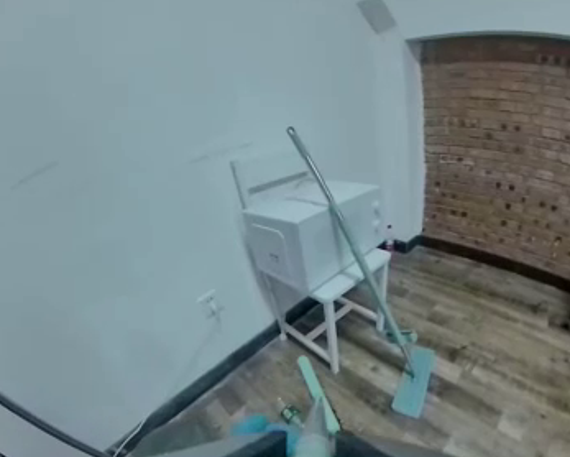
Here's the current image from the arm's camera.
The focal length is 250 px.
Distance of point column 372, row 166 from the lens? 1528 millimetres
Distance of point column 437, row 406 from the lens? 654 millimetres
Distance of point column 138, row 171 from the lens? 757 millimetres
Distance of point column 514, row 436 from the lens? 439 millimetres
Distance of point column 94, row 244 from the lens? 686 millimetres
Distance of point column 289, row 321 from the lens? 1286 millimetres
